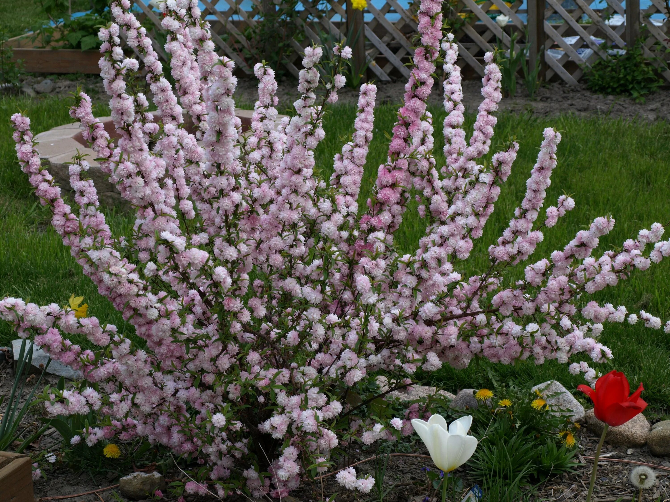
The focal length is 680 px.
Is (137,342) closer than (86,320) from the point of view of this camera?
No

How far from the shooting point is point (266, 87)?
220 centimetres

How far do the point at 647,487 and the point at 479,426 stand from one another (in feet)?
2.03

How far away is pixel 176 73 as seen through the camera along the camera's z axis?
2.00 metres

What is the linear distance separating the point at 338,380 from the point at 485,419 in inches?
26.3

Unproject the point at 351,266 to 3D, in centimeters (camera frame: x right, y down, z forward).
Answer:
(5, 5, 203)

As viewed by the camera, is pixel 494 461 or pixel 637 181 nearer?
pixel 494 461

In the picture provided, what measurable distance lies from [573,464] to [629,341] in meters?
0.83

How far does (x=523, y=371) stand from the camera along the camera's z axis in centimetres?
272

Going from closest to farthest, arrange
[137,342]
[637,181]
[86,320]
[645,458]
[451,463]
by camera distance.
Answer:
[451,463] → [86,320] → [645,458] → [137,342] → [637,181]

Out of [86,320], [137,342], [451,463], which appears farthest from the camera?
[137,342]

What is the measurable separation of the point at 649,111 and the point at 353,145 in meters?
4.48

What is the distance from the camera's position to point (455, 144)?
2.41 metres

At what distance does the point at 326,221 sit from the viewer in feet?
6.57

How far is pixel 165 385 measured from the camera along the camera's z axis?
2.02m

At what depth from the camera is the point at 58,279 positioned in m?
3.43

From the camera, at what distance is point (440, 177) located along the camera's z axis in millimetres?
4340

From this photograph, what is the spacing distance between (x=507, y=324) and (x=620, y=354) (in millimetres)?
984

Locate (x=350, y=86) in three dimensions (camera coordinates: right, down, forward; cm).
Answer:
(16, -166, 677)

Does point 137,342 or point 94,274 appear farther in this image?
point 137,342

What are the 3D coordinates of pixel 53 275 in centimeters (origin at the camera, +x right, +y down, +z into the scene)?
(-143, 13, 344)

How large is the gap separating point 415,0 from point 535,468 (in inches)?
208

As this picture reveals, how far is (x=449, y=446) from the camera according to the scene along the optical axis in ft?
4.73
